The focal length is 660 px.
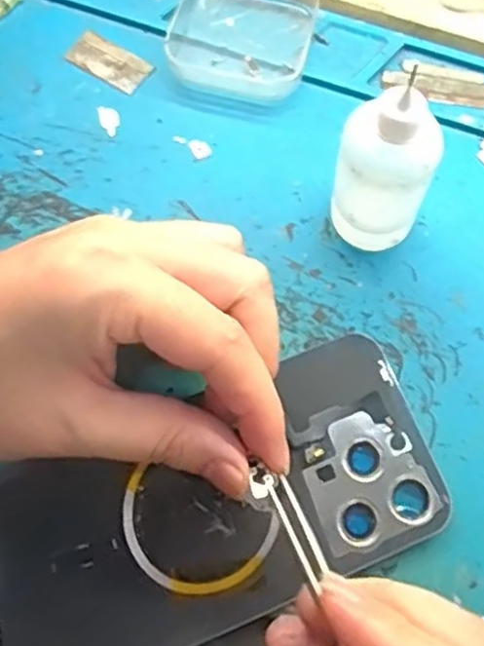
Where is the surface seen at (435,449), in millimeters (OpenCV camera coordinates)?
(71, 45, 245)

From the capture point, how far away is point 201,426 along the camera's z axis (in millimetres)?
210

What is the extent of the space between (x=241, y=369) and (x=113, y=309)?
0.04 metres

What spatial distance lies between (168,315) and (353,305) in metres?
0.10

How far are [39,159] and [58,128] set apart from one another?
0.02 meters

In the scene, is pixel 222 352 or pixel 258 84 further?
pixel 258 84

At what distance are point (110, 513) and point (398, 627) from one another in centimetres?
11.0

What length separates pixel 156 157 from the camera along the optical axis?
0.29 metres

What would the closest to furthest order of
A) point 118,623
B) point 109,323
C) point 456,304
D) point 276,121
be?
1. point 109,323
2. point 118,623
3. point 456,304
4. point 276,121

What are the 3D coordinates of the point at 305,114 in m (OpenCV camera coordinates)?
(0.028, -0.094, 0.288)

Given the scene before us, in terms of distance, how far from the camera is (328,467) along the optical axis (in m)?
0.24

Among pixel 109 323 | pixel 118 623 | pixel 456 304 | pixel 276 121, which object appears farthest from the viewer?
pixel 276 121

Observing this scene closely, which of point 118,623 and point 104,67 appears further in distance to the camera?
point 104,67

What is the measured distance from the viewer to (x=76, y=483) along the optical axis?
247 mm

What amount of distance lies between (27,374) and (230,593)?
3.91 inches

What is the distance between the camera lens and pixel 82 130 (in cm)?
29.0

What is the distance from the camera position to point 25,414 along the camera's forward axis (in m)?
0.20

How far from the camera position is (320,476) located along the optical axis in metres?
0.24

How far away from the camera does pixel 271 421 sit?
207 millimetres

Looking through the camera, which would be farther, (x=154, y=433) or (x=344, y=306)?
(x=344, y=306)

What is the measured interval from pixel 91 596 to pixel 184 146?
6.87 inches

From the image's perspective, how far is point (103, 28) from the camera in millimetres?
307

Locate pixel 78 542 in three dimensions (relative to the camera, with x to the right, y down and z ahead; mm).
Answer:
(-54, 71, 239)
